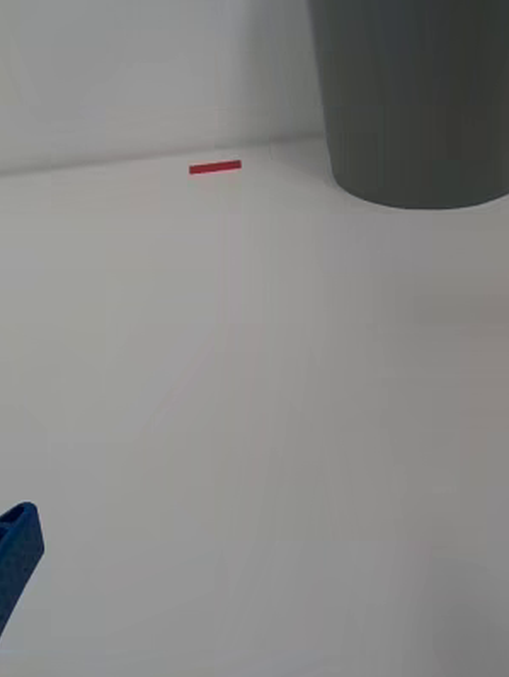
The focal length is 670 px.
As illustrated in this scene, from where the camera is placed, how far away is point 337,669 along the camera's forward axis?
0.737 feet

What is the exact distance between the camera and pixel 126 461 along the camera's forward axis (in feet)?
1.027

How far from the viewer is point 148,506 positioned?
29.1 cm

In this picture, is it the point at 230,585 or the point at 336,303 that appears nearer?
the point at 230,585

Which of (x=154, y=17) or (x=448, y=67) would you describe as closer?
(x=448, y=67)

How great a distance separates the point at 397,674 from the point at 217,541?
86mm

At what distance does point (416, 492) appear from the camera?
0.280 meters

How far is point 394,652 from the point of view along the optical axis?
227mm

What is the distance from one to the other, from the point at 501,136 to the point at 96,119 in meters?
0.344

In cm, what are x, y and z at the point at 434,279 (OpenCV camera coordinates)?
(11.2, -3.7, 40.8)

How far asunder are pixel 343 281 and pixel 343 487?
16.5 cm

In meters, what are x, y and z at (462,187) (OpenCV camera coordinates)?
(0.149, -0.108, 0.470)

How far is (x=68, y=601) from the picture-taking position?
0.258 meters

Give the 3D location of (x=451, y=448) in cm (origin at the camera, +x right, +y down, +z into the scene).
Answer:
(8.9, 4.9, 29.8)

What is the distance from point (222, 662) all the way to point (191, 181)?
16.37 inches

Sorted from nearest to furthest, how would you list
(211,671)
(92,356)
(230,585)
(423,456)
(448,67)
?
(211,671), (230,585), (423,456), (92,356), (448,67)

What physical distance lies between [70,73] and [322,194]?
9.43 inches

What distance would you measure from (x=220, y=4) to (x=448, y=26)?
0.731ft

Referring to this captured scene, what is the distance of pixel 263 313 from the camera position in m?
0.398

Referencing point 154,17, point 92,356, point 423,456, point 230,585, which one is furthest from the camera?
point 154,17

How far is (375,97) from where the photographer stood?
446 mm

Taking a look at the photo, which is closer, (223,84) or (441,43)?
(441,43)

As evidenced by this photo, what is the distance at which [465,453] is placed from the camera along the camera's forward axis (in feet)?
0.964
